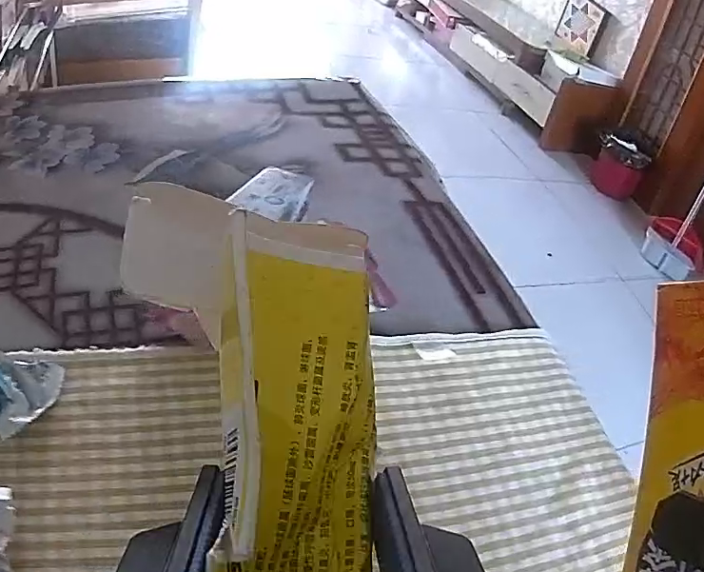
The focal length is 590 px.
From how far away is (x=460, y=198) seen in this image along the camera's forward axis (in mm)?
2049

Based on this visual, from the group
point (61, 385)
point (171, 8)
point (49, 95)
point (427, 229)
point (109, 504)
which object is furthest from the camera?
point (171, 8)

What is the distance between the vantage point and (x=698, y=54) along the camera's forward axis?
6.511 feet

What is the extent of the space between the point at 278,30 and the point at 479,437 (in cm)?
317.8

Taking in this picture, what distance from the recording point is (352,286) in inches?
4.61

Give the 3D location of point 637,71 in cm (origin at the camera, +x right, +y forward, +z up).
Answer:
(129.7, 230.1, 98.4)

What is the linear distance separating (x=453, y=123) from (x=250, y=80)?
2.006m

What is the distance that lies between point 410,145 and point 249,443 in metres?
0.579

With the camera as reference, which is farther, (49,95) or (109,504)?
(49,95)

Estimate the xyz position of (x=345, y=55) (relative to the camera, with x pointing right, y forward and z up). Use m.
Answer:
(-0.015, 2.946, 1.224)

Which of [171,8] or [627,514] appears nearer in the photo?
[627,514]

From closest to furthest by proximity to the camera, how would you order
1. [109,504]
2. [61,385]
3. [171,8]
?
[109,504], [61,385], [171,8]

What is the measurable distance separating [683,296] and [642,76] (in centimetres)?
262.3

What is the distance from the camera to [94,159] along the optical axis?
0.505 m

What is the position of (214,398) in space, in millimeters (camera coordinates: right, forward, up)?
(-82, 338, -66)

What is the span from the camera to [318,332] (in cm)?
10.9

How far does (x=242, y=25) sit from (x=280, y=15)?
0.348 m

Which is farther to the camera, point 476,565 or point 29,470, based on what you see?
point 29,470

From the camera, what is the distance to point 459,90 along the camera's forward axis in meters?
2.875

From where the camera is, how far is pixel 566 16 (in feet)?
8.895

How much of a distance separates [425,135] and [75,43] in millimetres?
1413

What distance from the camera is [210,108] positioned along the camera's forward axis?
2.020 ft

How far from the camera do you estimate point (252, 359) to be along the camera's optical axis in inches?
3.95
